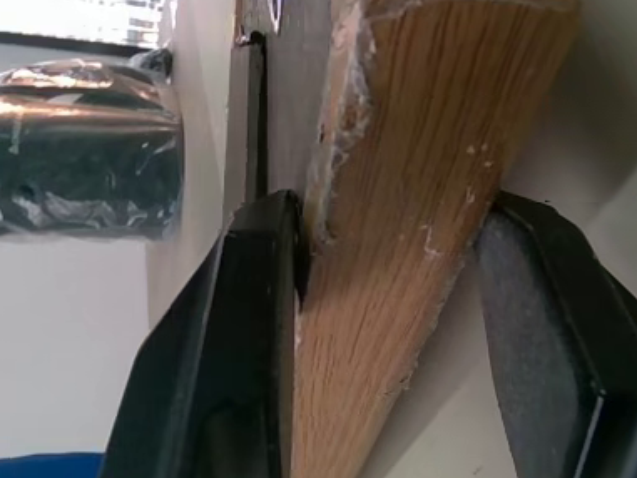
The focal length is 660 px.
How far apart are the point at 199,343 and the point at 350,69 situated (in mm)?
33

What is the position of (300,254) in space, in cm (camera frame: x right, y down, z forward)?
(-0.3, 0.2, 9.8)

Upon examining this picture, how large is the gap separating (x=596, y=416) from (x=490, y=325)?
0.03m

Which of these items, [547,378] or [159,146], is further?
[159,146]

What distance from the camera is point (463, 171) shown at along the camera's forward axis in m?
0.09

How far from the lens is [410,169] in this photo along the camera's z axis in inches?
3.26

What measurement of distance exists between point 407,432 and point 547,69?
0.362 ft

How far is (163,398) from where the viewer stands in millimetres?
66

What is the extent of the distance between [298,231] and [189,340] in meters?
0.03

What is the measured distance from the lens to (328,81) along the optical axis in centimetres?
7.6

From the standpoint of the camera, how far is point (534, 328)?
0.249 feet

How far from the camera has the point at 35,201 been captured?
0.41m

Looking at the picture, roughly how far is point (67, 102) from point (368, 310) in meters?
0.41

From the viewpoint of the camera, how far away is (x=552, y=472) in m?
0.07

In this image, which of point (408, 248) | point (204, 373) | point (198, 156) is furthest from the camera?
point (198, 156)

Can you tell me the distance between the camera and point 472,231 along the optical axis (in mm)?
96

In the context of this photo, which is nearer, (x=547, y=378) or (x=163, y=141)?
(x=547, y=378)

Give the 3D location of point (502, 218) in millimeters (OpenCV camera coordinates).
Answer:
(25, -3, 89)

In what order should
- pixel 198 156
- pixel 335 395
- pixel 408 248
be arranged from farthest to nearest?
pixel 198 156 → pixel 335 395 → pixel 408 248

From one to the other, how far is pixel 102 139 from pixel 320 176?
15.79 inches

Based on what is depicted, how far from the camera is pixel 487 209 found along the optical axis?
0.303 ft

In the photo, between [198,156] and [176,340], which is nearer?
[176,340]

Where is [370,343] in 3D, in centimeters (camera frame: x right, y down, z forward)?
(1.0, 1.9, 12.4)
